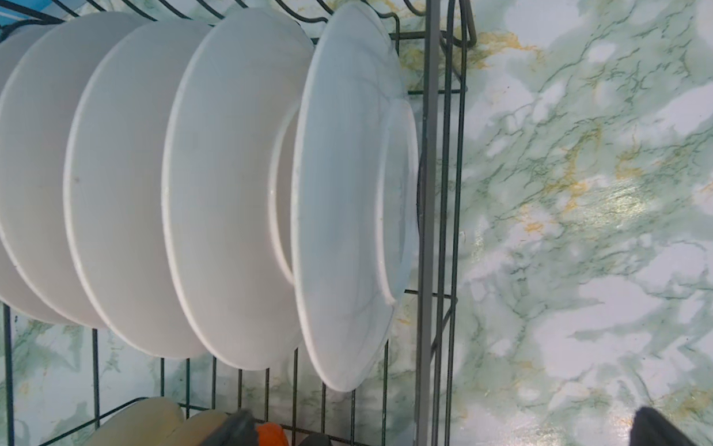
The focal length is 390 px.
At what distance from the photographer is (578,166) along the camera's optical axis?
0.24 metres

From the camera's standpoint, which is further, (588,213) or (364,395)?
(364,395)

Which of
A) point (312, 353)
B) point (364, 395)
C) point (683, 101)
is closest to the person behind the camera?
point (312, 353)

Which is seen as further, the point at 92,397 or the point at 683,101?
the point at 92,397

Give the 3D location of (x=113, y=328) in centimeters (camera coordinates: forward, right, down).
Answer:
(16.5, -8.7, 3.6)

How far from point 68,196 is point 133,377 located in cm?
31.6

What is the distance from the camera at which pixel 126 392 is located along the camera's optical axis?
0.42m

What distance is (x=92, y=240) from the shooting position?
0.521 ft

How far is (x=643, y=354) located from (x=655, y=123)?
14.4 cm

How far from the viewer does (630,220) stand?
0.746 feet

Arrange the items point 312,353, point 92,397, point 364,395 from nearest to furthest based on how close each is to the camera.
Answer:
point 312,353
point 364,395
point 92,397

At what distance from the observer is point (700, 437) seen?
217 millimetres

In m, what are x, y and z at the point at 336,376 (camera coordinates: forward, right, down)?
(0.144, -0.006, 0.051)

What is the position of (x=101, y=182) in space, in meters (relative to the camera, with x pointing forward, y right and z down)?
(0.159, -0.089, -0.014)

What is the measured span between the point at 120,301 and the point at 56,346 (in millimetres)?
370

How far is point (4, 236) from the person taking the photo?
17.5 cm

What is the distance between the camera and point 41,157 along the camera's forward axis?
17.6 cm

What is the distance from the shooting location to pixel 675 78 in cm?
21.2

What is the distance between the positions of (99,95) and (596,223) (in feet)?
0.88

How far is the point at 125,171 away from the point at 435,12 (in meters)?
0.13

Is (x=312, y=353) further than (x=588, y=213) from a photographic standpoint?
No

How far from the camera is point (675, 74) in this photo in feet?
0.69

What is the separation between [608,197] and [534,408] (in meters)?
0.15
